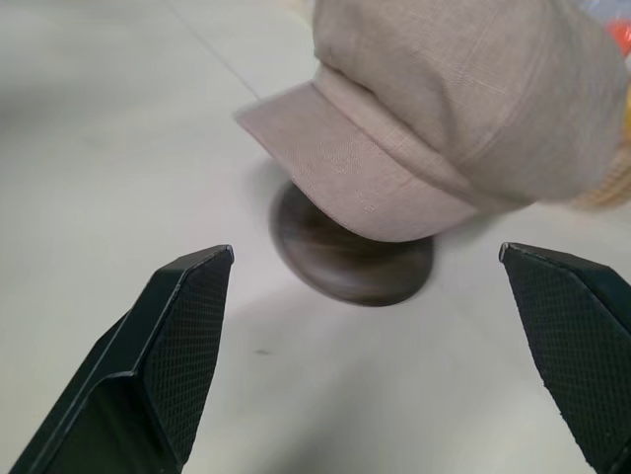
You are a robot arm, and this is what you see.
From this vantage point, how far off is the surface at (331,183) in centimeters? Round it. Digits only.
=> 22
From where the camera sits, does the surface at (516,117) lie nearer than the surface at (553,391)?
=> nope
Camera distance of the surface at (610,362) in centimeters? Round it. Digits only.
=> 7
